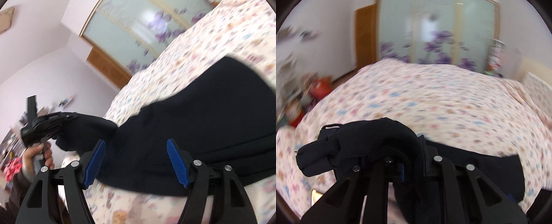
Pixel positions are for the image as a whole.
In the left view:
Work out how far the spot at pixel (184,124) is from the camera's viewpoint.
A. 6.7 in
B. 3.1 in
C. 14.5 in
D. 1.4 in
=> A
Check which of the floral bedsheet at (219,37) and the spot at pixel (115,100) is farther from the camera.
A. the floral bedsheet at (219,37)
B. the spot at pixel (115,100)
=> B
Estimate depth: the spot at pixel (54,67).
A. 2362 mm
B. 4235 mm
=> A
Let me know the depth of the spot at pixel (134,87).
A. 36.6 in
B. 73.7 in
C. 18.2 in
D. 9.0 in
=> A
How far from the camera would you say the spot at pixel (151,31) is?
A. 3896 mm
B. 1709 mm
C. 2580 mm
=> B
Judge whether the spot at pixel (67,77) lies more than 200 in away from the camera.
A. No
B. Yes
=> A
